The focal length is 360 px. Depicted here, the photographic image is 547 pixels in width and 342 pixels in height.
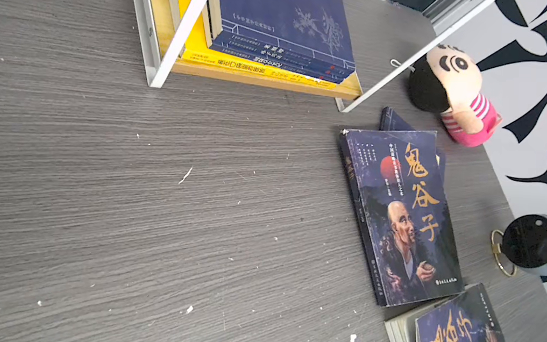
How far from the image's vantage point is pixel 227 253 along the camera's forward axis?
337mm

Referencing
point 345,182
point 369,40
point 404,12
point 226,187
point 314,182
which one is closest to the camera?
point 226,187

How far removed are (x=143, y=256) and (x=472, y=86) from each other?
1.909 feet

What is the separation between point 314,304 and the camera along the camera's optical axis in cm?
37.8

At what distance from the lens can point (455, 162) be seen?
69.2 cm

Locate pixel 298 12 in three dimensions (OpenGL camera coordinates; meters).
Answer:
(0.023, 0.158, -0.410)

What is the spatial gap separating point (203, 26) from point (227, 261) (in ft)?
0.702

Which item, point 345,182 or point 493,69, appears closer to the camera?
point 345,182

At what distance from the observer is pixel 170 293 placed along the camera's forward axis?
0.943 ft

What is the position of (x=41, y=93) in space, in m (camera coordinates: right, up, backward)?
(-0.196, 0.061, -0.284)

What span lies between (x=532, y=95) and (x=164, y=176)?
30.61 inches

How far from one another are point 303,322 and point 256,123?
211mm

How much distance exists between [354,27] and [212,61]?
37.9cm

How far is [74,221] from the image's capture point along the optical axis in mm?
262

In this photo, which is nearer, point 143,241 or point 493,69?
point 143,241

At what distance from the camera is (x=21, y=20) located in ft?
0.974

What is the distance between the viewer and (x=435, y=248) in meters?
0.505

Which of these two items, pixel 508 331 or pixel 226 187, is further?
pixel 508 331

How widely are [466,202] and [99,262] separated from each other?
1.989ft

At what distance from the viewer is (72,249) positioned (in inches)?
9.95

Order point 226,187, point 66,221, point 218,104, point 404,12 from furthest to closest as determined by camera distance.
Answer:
1. point 404,12
2. point 218,104
3. point 226,187
4. point 66,221

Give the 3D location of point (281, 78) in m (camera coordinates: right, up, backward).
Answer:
(0.005, 0.095, -0.421)

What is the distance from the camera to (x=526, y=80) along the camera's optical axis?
81.1 cm
